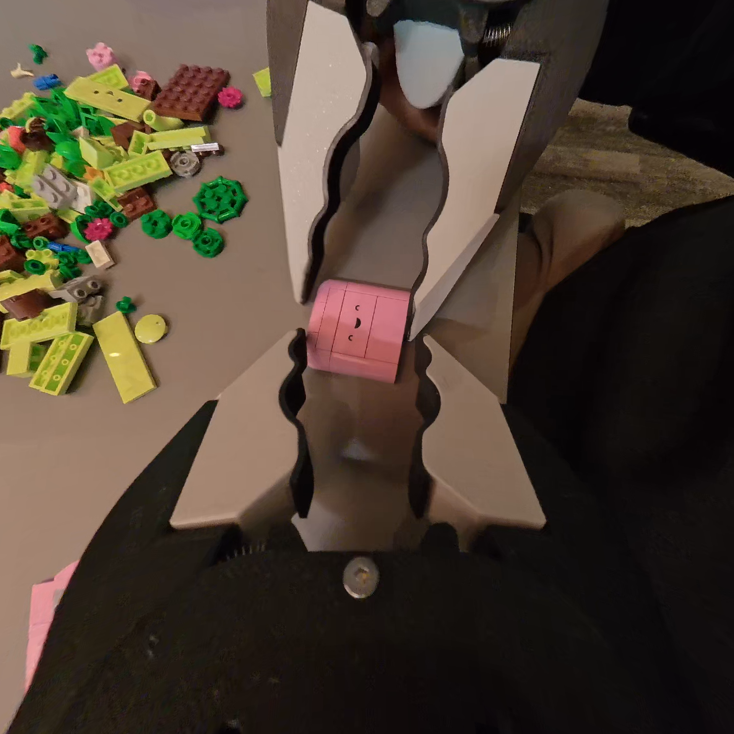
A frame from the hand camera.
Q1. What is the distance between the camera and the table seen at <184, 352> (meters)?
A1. I'd estimate 0.159 m.

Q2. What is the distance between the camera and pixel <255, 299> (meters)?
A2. I'd estimate 0.164 m.

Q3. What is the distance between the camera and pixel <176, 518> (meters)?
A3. I'd estimate 0.062 m.

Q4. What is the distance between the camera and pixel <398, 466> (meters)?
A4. I'd estimate 0.142 m.

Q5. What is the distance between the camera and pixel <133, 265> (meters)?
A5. I'd estimate 0.171 m.

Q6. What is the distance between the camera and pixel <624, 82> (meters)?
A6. I'd estimate 0.179 m.

